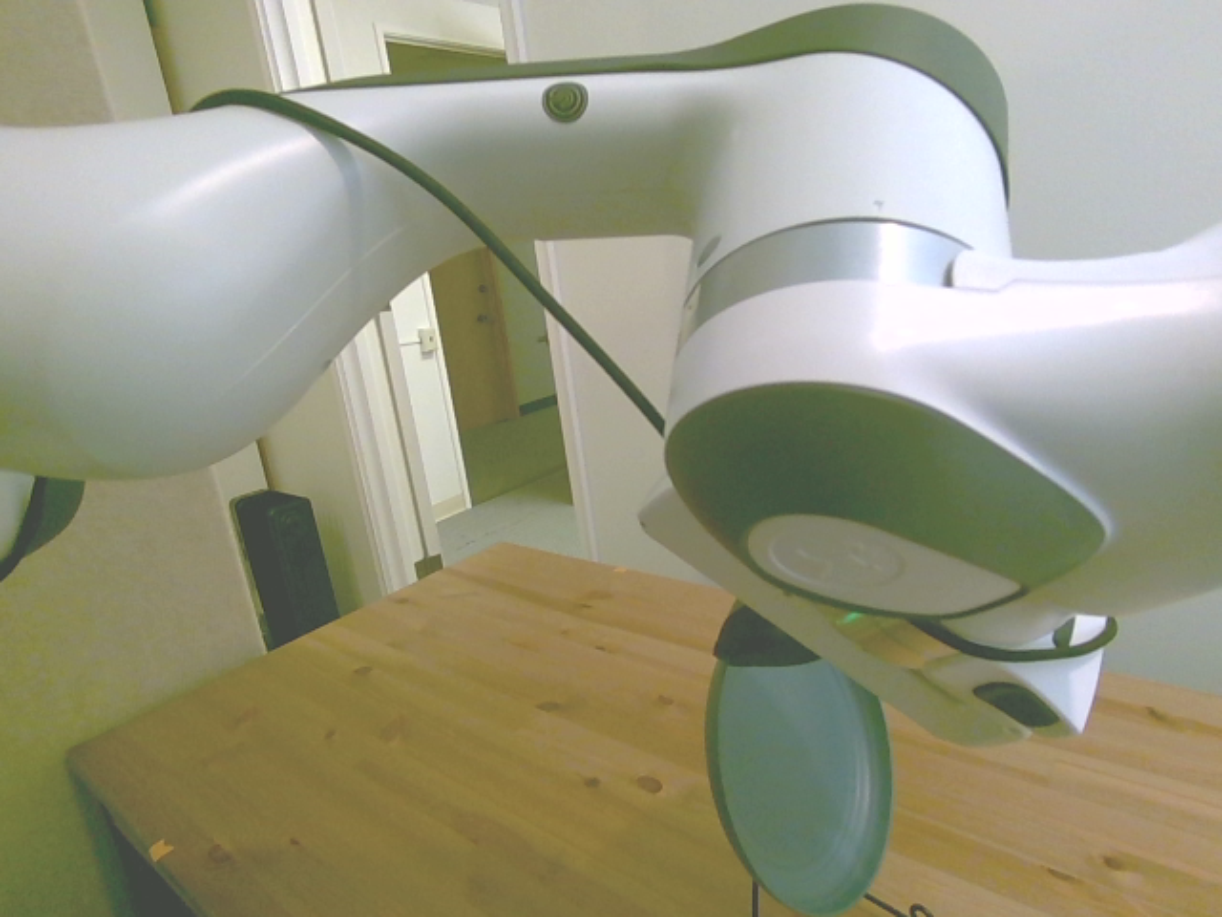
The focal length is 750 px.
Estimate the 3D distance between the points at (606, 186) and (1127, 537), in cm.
18.5
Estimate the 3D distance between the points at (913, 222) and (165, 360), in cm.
19.9
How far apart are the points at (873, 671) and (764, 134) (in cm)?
25.2
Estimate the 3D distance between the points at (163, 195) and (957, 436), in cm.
20.9
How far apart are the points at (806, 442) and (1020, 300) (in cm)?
5.7
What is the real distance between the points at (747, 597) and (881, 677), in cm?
7.2
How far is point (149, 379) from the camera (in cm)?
20.5
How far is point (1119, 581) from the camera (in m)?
0.200
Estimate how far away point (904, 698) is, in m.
0.357
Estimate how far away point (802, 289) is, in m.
0.175
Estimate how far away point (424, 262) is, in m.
0.274
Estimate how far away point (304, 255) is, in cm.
22.7
